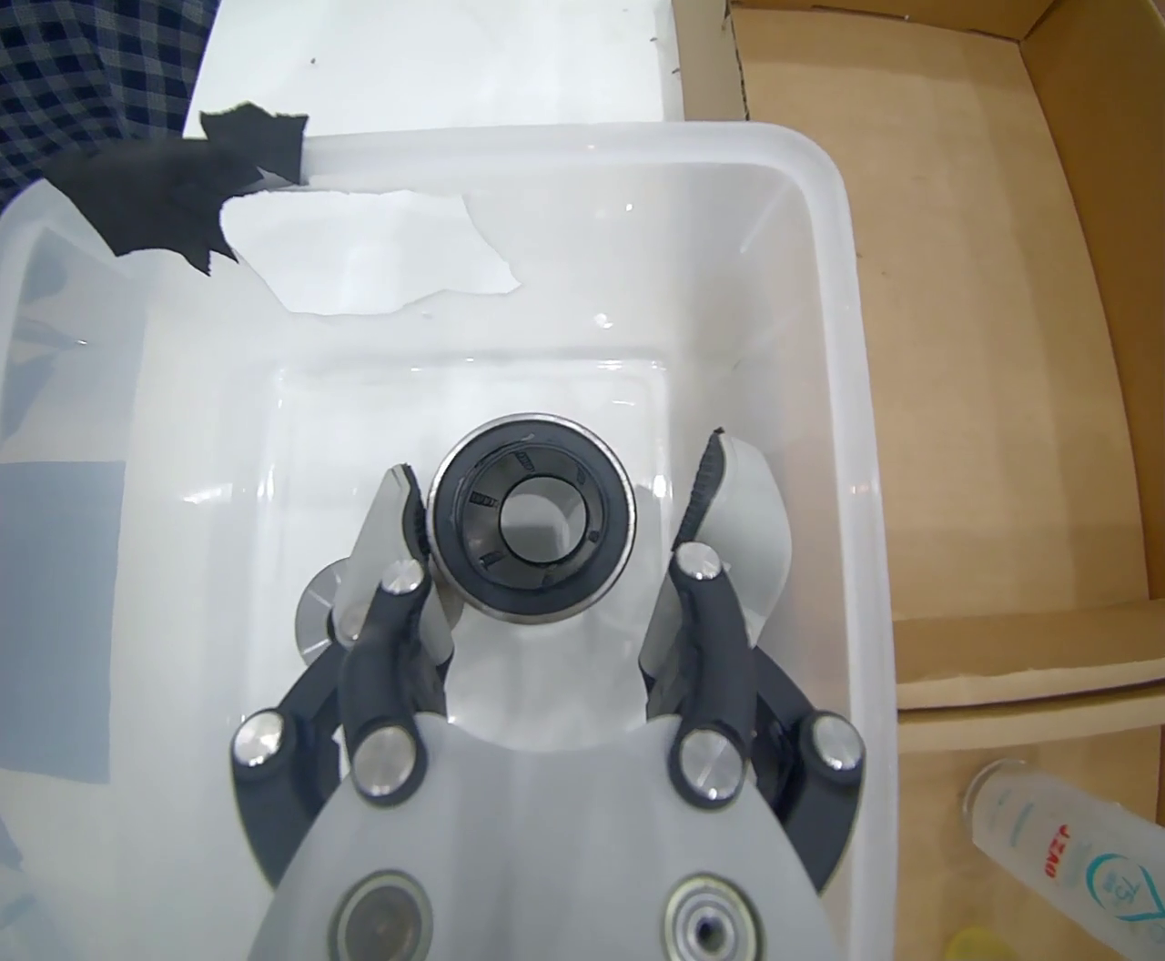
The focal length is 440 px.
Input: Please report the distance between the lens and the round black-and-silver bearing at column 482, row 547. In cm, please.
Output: 10.6 centimetres
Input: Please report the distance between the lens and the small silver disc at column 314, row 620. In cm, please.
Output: 12.4 centimetres
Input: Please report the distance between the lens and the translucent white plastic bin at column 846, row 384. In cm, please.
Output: 8.3 centimetres
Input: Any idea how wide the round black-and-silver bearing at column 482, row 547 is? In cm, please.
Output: 4.9 centimetres
